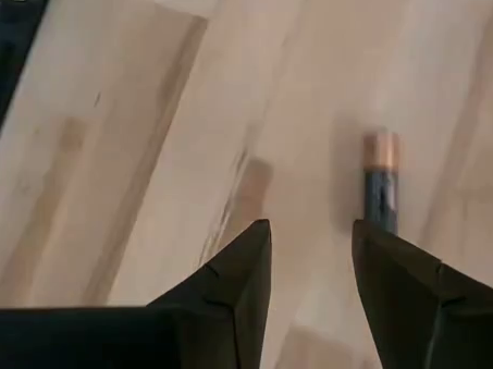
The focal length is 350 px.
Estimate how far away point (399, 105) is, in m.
0.155
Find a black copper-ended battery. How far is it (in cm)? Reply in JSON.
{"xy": [381, 140], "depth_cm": 15.5}
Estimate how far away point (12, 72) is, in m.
0.189
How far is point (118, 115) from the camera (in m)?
0.178
